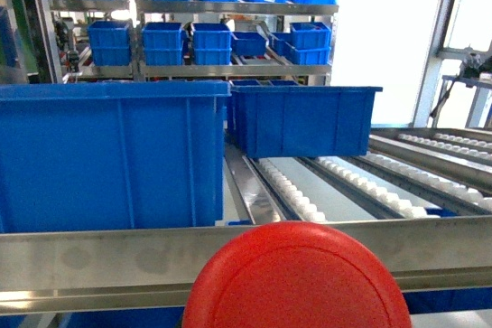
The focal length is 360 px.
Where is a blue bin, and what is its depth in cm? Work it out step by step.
Location: (282, 122)
Opposite edges: (234, 121), (370, 121)
Apparent span = 370 - 234 = 136 px
Real span ≈ 33.0 cm
Depth = focal length · real span / apparent span = 360 · 33.0 / 136 = 87.4 cm
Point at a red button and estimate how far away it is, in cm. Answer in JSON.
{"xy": [297, 323], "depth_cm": 6.3}
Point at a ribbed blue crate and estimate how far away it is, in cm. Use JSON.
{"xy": [131, 159], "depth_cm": 36.4}
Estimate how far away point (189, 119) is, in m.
0.353
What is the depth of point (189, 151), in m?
0.366
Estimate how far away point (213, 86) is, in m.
0.348
